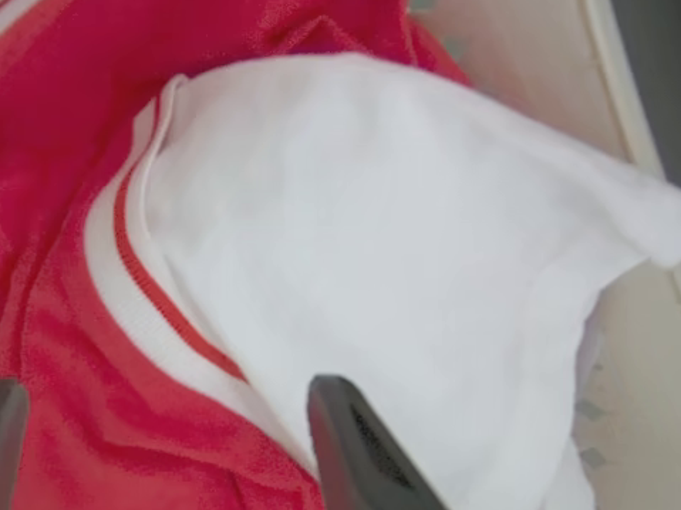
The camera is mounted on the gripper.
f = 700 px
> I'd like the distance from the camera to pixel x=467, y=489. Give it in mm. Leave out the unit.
136
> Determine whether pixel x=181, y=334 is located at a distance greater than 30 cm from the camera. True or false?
False.
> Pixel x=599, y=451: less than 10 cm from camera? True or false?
False.
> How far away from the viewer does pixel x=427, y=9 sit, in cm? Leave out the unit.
16.4
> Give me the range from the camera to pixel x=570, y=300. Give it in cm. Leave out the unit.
14.4
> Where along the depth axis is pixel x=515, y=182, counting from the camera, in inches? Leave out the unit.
5.3
